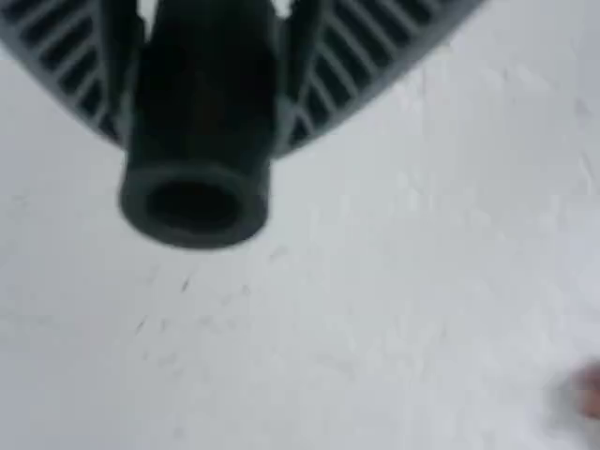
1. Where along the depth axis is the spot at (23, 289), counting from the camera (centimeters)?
22.8 cm
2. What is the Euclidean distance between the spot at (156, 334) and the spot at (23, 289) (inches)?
2.9 in
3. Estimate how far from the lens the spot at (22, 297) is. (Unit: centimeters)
22.8 cm
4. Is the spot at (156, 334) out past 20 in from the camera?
no
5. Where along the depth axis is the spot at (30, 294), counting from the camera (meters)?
0.228 m
